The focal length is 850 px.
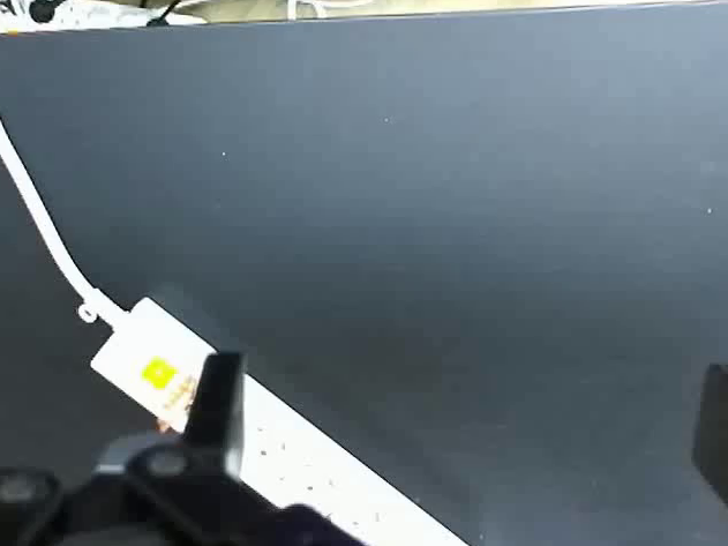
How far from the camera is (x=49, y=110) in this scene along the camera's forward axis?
0.548 meters

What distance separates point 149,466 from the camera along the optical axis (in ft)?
0.369

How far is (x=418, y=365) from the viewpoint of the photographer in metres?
0.598

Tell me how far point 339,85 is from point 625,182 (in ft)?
0.644

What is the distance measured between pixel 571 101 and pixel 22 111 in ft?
1.168

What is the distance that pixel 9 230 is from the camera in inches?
22.38

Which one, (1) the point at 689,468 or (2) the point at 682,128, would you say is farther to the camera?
(1) the point at 689,468

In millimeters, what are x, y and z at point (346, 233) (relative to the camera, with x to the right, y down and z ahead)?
(-12, -26, 571)

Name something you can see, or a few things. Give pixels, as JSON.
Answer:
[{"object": "extension cord", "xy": [323, 464]}]

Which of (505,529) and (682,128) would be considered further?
(505,529)

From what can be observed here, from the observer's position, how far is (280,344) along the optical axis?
0.593 m

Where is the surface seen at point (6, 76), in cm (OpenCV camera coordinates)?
(-23.3, -12.8, 54.3)

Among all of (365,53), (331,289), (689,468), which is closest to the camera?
(365,53)

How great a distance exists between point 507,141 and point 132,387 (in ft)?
0.983

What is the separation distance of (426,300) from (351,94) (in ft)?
0.486

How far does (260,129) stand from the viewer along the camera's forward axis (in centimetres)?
55.3

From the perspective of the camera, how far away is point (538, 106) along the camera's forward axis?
55.1 centimetres

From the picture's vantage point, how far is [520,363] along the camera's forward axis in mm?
597
